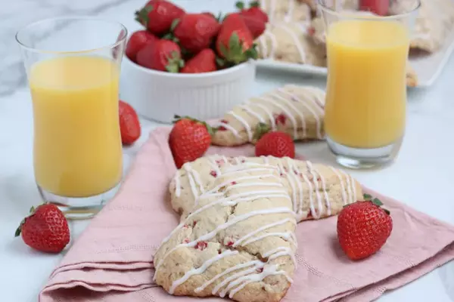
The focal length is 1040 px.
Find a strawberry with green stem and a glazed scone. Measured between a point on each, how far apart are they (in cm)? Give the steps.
Strawberry with green stem: pixel (45, 229), depth ≈ 63.1 cm
Glazed scone: pixel (293, 182), depth ≈ 66.9 cm
Gap across the image ≈ 15.6 cm
Depth gap = 66.9 - 63.1 = 3.8 cm
Distance = sqrt(gap across the image^2 + depth gap^2) = sqrt(15.6^2 + 3.8^2) = 16.1 cm
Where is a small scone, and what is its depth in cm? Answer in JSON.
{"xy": [275, 115], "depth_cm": 76.7}
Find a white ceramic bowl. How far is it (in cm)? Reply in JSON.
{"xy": [185, 90], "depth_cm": 80.0}
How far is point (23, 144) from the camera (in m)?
0.78
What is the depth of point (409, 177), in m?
0.73
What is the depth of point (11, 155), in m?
0.76
